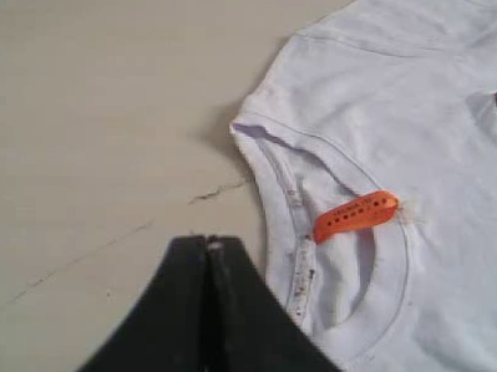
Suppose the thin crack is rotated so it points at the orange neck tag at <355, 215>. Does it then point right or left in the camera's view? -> right
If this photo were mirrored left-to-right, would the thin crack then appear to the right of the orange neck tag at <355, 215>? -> yes
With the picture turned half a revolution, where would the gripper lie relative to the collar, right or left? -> right
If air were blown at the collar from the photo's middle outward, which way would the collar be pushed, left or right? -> right
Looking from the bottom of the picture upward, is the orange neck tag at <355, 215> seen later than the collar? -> yes
